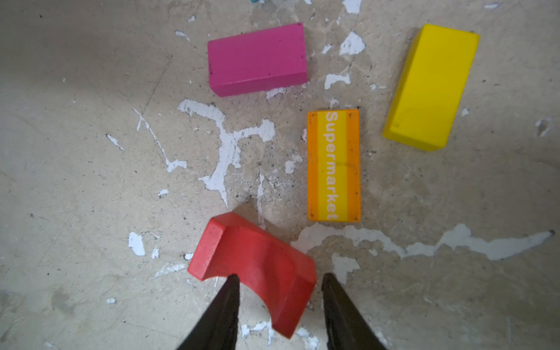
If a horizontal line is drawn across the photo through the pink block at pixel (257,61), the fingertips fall below it.
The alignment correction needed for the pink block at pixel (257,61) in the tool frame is 0.01 metres to the left and 0.09 metres up.
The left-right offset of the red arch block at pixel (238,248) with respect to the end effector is 0.02 metres to the left.
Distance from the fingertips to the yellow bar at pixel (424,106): 0.11 metres.
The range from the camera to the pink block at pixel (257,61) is 0.12 metres.
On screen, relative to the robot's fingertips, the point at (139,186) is higher.
